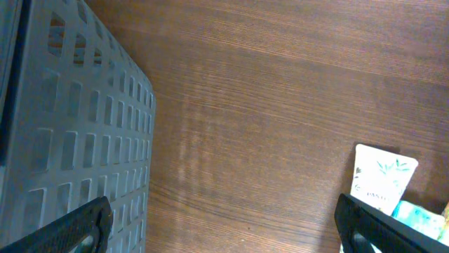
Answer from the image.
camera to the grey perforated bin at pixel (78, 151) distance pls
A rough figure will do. approximately 0.17 meters
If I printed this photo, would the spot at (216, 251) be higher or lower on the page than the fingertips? lower
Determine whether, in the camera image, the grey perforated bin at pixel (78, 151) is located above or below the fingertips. above
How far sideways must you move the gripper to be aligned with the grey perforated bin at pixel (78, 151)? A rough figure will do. left by 0.11 meters
